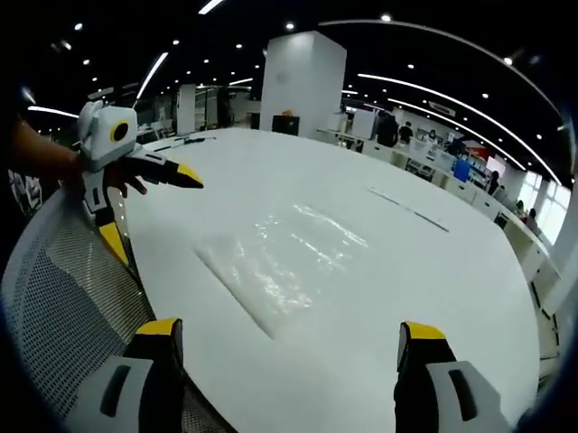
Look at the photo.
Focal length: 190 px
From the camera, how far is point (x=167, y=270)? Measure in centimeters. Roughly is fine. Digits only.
22
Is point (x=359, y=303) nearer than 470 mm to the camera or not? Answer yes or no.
yes
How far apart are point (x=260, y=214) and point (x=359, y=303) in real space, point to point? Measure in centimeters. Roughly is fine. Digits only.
24
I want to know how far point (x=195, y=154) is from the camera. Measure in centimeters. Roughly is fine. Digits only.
72
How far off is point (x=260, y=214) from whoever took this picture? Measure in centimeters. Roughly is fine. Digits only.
37
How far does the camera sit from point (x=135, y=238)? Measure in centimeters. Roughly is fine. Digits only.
26
